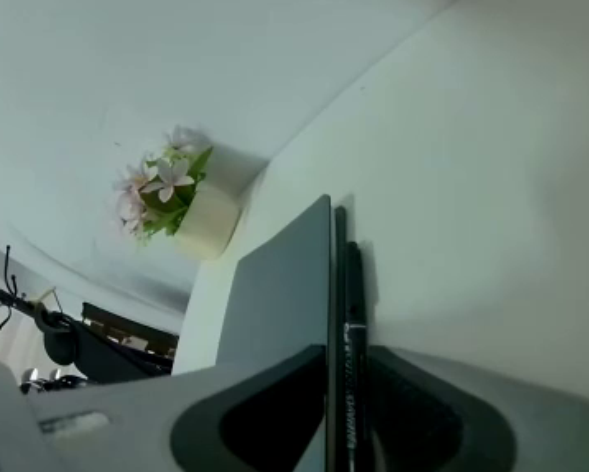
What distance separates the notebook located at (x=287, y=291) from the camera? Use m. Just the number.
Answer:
0.158
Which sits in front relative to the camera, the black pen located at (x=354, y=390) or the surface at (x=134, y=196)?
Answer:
black pen located at (x=354, y=390)
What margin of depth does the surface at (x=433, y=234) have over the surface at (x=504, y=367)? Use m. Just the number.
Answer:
0.047
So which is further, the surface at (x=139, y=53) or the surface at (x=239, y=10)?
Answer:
surface at (x=139, y=53)
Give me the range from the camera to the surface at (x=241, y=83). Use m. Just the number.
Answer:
0.323
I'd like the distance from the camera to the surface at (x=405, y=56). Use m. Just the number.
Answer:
0.211
